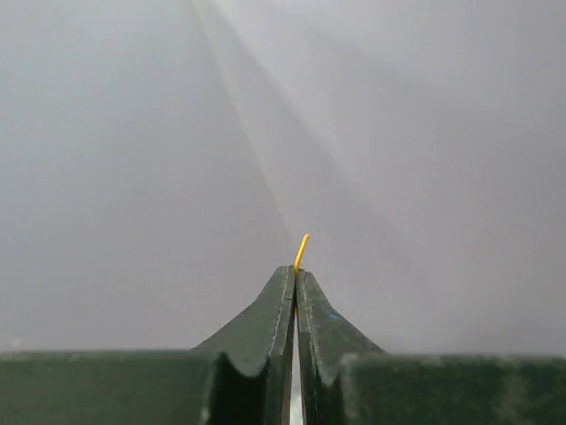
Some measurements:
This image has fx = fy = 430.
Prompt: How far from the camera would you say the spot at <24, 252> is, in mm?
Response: The depth is 595 mm.

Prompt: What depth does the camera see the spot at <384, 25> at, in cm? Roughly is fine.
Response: About 64 cm.

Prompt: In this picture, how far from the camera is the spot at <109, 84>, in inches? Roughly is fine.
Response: Close to 28 in.

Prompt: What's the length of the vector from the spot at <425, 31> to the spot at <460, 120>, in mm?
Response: About 139 mm.

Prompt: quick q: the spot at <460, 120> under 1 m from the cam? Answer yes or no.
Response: yes

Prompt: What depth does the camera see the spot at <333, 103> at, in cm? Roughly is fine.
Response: About 76 cm from the camera.

